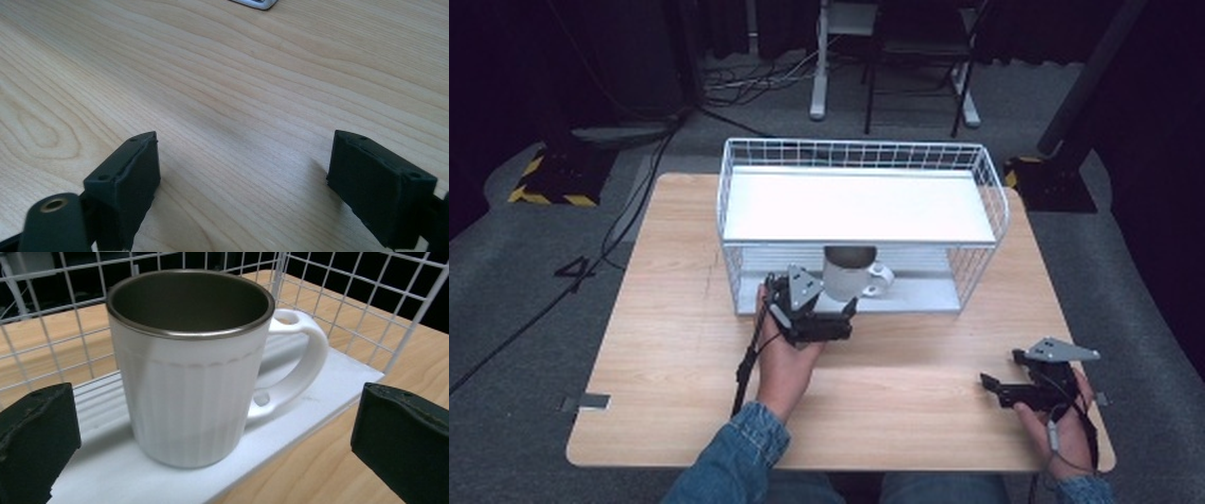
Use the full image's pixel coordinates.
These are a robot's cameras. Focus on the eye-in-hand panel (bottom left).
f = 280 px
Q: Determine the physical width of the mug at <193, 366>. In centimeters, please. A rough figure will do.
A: About 12 centimeters
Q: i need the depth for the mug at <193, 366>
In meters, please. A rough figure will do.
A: About 0.12 meters
